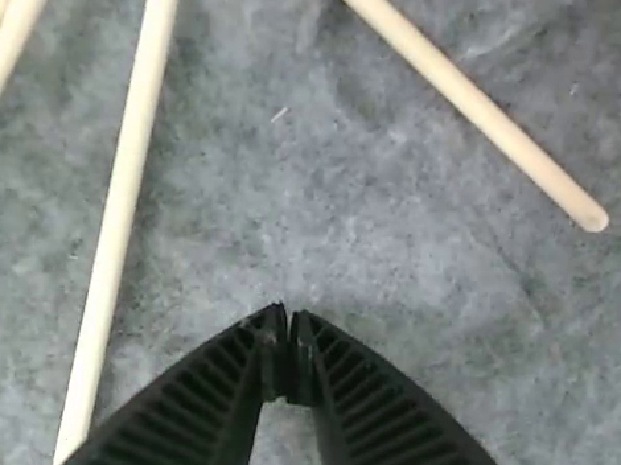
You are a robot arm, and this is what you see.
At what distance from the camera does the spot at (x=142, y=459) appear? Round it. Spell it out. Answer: nine centimetres
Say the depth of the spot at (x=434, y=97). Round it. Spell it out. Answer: thirteen centimetres
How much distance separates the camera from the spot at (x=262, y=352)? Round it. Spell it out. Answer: eleven centimetres
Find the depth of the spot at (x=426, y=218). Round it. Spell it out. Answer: thirteen centimetres
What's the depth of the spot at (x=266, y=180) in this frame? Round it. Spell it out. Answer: thirteen centimetres
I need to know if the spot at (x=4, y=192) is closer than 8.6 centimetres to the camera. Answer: no
